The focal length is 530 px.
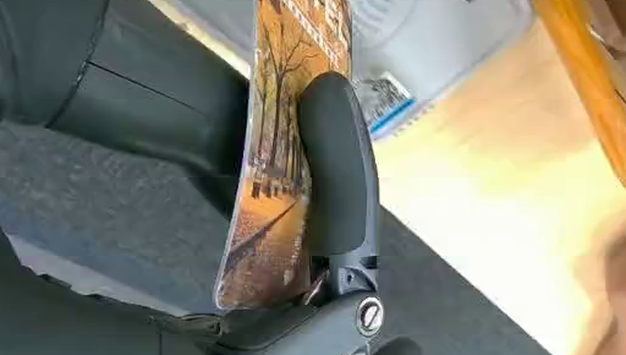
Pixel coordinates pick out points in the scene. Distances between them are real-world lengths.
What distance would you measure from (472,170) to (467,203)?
0.025 meters

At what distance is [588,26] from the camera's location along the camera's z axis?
0.463 ft

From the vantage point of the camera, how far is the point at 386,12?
179 millimetres

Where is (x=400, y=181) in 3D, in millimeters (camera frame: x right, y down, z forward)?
(45, 3, 272)

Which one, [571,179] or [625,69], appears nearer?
[625,69]

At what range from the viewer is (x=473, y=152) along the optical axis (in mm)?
270

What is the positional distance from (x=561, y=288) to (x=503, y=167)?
153 mm

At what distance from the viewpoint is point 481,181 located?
286mm

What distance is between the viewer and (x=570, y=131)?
0.277 m

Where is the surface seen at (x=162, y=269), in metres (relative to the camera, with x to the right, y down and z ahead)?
(-0.455, 0.280, 1.588)

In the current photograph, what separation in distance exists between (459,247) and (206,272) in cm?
137.7

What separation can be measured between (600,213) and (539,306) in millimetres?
99

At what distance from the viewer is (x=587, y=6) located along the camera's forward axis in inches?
5.26

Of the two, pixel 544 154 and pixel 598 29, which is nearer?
pixel 598 29

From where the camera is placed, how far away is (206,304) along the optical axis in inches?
68.06

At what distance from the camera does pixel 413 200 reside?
284 millimetres

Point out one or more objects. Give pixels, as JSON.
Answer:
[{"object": "card", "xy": [274, 130]}]

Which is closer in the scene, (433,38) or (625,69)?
(625,69)
